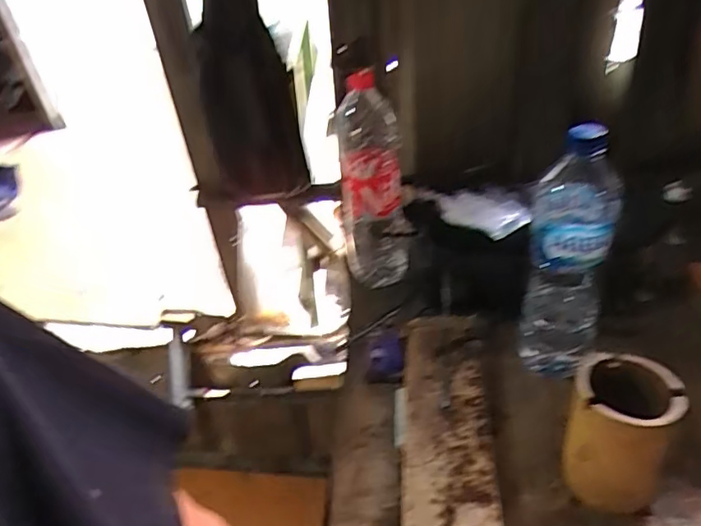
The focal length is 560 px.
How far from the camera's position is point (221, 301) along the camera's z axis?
4.657 ft

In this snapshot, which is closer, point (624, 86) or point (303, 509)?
point (624, 86)

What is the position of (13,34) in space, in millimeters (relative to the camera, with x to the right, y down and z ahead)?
(-1293, -876, 2191)

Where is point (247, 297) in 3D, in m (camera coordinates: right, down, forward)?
(-0.242, 0.083, 1.330)

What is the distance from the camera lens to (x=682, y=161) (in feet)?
3.389

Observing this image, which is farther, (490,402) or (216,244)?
(216,244)

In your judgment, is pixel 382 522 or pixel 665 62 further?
pixel 665 62

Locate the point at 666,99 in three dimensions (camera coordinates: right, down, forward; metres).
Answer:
(0.565, -0.293, 0.983)

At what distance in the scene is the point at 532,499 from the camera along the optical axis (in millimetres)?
589

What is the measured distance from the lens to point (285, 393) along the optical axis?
1.384 m

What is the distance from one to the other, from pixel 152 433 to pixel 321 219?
89.2 centimetres

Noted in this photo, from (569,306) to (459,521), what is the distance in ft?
1.056

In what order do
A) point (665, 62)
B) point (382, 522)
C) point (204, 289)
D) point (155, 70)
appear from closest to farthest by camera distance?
1. point (382, 522)
2. point (665, 62)
3. point (204, 289)
4. point (155, 70)

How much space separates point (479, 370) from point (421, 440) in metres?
0.126

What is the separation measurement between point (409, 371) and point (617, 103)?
63.7 cm

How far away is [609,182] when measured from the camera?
654 mm

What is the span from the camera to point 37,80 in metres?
2.269

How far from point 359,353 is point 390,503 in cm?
21.7

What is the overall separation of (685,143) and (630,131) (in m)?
0.118

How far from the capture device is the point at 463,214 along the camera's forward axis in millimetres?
794

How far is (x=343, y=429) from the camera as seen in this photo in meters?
0.697

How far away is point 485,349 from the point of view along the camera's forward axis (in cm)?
75.9

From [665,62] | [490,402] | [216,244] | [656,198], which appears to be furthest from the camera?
[216,244]
